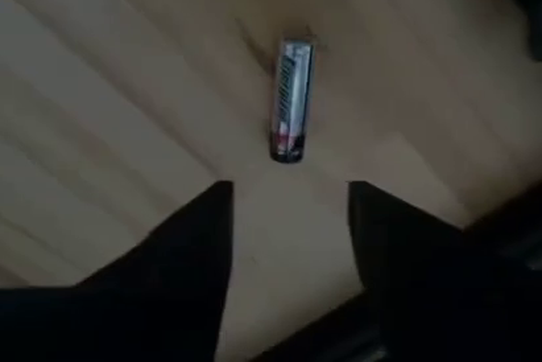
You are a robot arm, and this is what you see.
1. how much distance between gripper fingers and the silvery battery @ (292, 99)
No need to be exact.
6 centimetres
